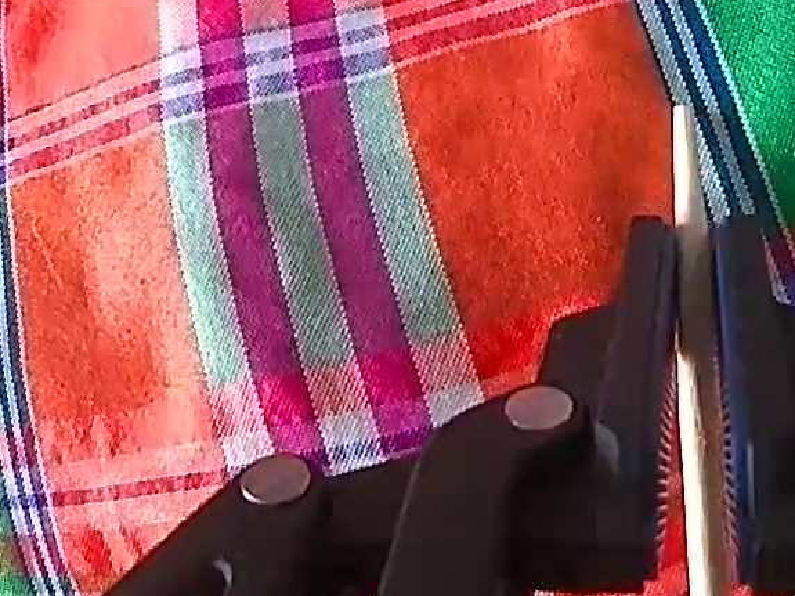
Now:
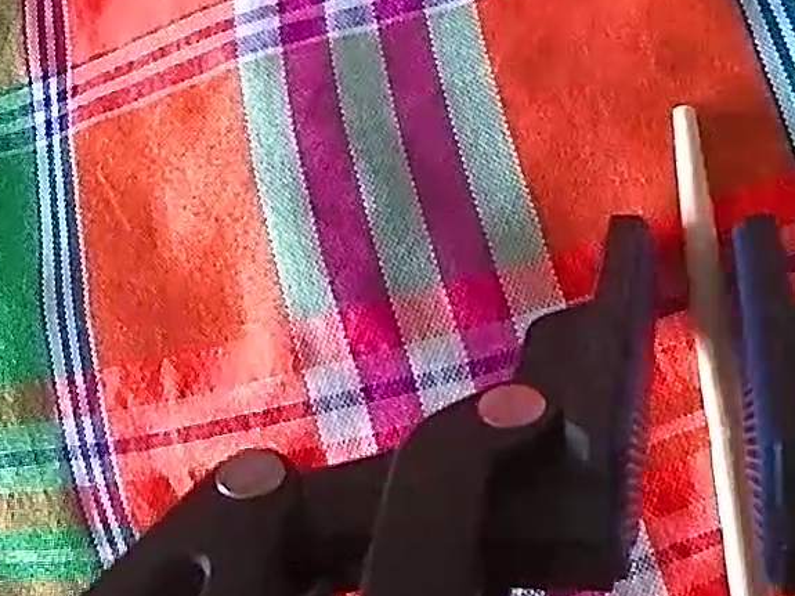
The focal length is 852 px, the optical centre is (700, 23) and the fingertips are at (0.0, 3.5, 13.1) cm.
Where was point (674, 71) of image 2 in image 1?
[594, 149]
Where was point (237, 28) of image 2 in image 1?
[162, 90]
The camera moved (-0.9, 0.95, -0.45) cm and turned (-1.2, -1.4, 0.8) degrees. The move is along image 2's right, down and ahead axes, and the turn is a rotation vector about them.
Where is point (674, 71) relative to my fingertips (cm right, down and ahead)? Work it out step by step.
Match in image 1: (594, 149)
Lens distortion: small
With the camera's turn undone = (594, 149) rotated by (1.2, 1.4, -0.8) degrees = (617, 132)
Shift in y = 132 - 71 = 61 px
Pixels from centre = 132 - 23 = 109 px
Depth = (focal length × move down - pixels from centre × move ahead) / shift = (852 × 0.95 - 109 × (-0.45)) / 61 = (809.4 - (-49.05)) / 61 = 858.45 / 61 = 14.1 cm
Right of the camera = (x - centre x) × depth / focal length = (674 - 700) × 14.1 / 852 = -0.4 cm
Down from the camera = (y - centre y) × depth / focal length = (71 - 23) × 14.1 / 852 = 0.8 cm
From the fingertips = (right, down, depth) - fingertips = (-0.4, 0.8, 14.1) - (0.0, 3.5, 13.1) = (-0.4, -2.7, 1.0) cm
Is that point where the fingertips would close? no
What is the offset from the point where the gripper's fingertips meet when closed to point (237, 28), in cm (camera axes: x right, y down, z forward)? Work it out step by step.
Match in image 1: (162, 90)
Lens distortion: too large to triangulate
Depth ≈ 13.6 cm
Right of the camera ≈ -8.3 cm
Down from the camera ≈ 0.1 cm
From the fingertips = (right, down, depth) - fingertips = (-8.3, 0.1, 13.6) - (0.0, 3.5, 13.1) = (-8.3, -3.4, 0.5) cm
Is that point where the fingertips would close? no
